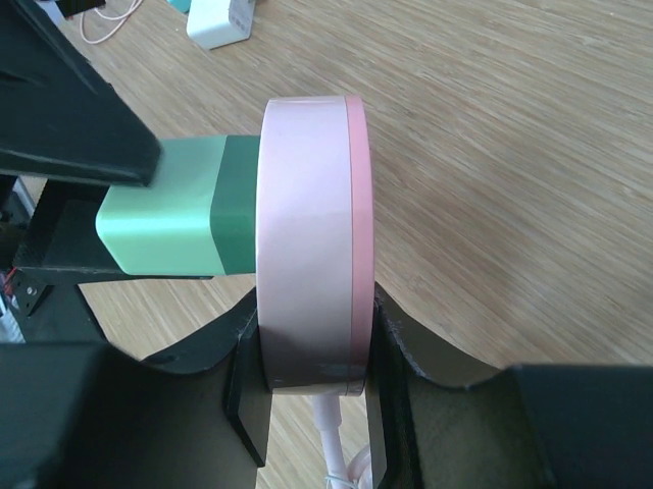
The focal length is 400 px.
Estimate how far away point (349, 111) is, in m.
0.106
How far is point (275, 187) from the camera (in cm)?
9.4
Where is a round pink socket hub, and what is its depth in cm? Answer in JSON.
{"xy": [313, 187], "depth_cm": 9.4}
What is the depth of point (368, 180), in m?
0.096
